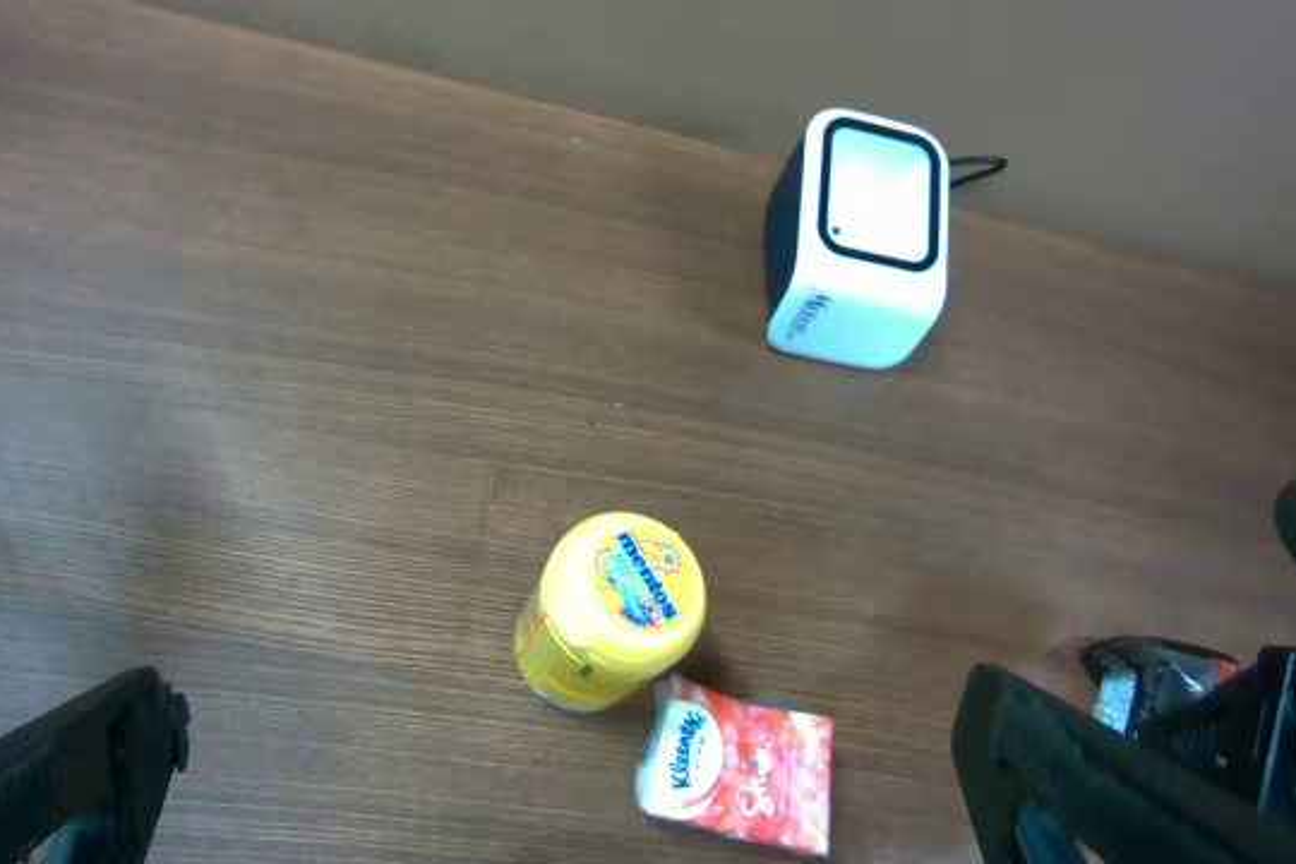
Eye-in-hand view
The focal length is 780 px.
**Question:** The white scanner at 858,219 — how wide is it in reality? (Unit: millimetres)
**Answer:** About 98mm

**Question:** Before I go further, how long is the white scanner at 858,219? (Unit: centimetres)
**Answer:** About 14.1cm

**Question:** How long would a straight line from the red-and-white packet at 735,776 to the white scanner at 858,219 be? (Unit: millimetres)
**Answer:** About 292mm

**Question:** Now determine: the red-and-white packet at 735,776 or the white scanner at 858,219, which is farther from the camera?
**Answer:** The white scanner

